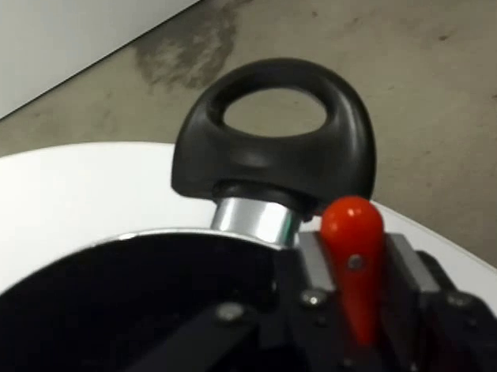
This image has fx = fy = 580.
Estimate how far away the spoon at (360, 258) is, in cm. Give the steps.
Actual size ~ 3.5 cm
Edges: (341, 198), (379, 314)
Apparent size = sqrt((379 - 341)**2 + (314 - 198)**2) = 122 px
Distance = focal length * actual size / apparent size = 580 * 3.5 / 122 = 16.6 cm
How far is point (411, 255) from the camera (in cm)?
15.4
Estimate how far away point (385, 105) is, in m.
1.16
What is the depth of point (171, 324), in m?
0.24
